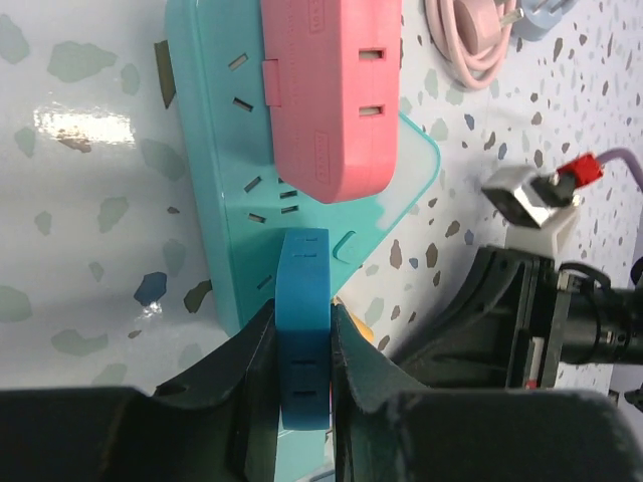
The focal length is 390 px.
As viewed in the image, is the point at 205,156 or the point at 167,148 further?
the point at 167,148

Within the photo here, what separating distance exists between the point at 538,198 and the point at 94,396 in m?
0.276

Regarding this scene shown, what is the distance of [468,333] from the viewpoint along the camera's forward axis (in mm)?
266

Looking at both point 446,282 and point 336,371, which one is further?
point 446,282

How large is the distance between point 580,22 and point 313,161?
42.1cm

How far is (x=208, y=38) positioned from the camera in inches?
4.60

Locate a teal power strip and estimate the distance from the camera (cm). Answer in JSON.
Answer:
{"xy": [216, 151], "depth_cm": 13.1}

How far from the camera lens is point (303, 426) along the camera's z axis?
0.124 metres

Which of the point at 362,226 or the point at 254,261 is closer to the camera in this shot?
the point at 254,261

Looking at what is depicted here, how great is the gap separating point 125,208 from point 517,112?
321 mm

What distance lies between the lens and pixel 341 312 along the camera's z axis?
0.127 m

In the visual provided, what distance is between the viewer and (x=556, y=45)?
0.360m

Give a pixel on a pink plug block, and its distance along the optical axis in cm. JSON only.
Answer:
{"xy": [332, 90], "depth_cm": 9.7}

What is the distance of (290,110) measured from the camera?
0.377ft

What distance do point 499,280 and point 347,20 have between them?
21.5 centimetres

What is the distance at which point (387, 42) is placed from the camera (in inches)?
3.64

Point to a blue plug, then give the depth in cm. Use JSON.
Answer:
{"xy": [304, 301], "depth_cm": 11.6}

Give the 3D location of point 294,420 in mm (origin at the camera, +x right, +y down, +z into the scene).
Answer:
(-10, 56, 123)

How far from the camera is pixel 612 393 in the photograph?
2.352 feet

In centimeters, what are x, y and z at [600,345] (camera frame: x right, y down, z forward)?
(18.1, 6.7, 25.7)
